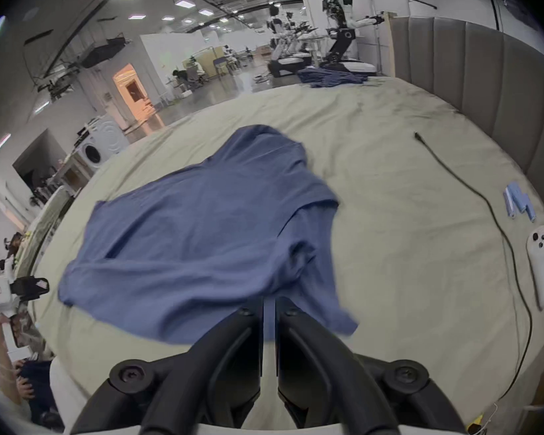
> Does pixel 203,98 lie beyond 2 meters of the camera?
Yep.
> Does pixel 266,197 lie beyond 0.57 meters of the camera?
Nope.
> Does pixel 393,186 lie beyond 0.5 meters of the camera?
Nope.
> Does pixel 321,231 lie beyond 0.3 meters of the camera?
Nope.
